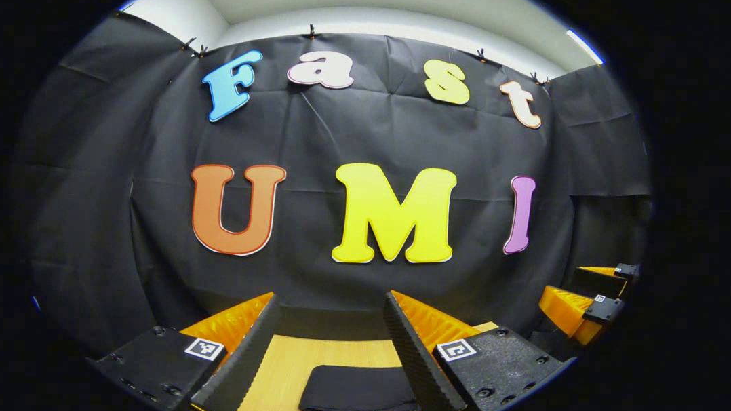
Operator: Camera distance of pixel (x=361, y=318) in centimeters?
Robot: 50.4 centimetres.
Operator: Please report the distance between the lens and pixel (x=232, y=74). Measure in centimeters.
Robot: 52.6 centimetres.
Operator: Is pixel (x=453, y=249) less than 20 centimetres from the camera?
Robot: No.
Operator: For this image, determine the depth of pixel (x=520, y=247). Measure in centimeters.
Robot: 56.6 centimetres.
Operator: Where along the depth axis is pixel (x=373, y=171), counting from the camera in centimeters?
Robot: 53.2 centimetres.
Operator: How far into the scene is pixel (x=485, y=153), counting from the camera in centimeters?
Robot: 58.0 centimetres.
Operator: how far away is pixel (x=312, y=114) from the camera in this shot
Measure in centimeters.
Robot: 53.7 centimetres.
